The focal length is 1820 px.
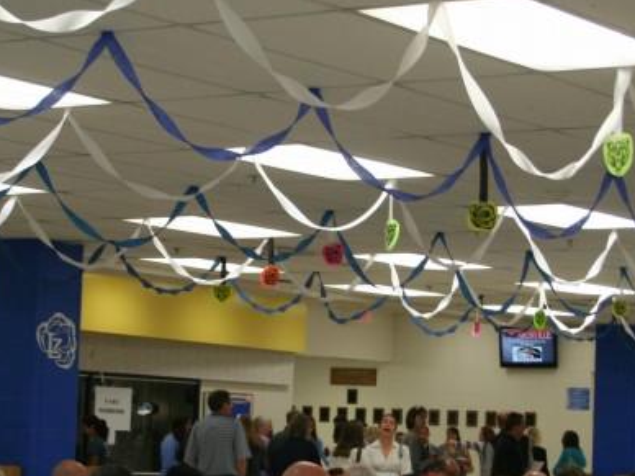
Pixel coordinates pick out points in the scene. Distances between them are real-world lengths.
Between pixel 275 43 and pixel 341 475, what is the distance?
2.81 meters

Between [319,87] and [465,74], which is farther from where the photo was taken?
[319,87]

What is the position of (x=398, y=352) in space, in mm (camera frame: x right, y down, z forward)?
(1271, 1797, 28458)

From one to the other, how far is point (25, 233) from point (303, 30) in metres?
9.03

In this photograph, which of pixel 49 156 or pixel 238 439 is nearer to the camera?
pixel 49 156

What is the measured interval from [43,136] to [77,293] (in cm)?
606

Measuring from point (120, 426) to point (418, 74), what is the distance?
46.7 feet

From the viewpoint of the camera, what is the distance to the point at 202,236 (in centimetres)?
1602

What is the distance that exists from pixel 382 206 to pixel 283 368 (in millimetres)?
11969

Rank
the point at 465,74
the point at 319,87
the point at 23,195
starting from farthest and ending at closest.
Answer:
the point at 23,195 → the point at 319,87 → the point at 465,74

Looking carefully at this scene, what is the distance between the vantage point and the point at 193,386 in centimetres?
2332

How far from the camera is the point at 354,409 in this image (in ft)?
92.0

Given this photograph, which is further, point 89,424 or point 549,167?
point 89,424

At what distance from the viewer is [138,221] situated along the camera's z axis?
1457 cm

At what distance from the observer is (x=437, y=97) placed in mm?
8910

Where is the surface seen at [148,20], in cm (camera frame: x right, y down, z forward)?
(-69, -88, 744)

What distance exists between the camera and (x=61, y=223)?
15266 mm

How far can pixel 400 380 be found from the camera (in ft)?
93.5

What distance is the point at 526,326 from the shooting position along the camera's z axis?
22.7 meters

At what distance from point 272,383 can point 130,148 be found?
47.0 ft

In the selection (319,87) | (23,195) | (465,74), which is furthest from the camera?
(23,195)

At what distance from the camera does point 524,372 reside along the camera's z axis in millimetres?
28356

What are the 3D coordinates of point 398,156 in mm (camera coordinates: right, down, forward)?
(480, -484, 10802)
